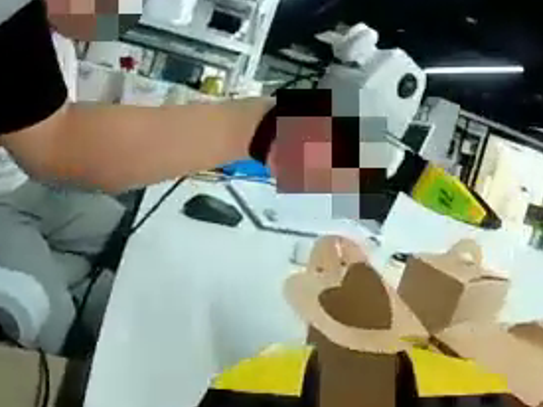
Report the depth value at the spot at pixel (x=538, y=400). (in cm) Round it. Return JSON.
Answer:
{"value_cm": 18}
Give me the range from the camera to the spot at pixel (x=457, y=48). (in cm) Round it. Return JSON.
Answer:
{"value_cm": 461}
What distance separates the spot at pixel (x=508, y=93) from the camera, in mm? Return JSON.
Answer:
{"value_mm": 4672}
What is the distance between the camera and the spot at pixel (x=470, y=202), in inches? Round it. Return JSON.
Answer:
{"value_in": 9}
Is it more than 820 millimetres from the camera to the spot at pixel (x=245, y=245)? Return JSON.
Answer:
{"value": false}
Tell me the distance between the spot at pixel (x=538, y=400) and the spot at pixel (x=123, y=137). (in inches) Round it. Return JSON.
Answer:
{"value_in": 15}
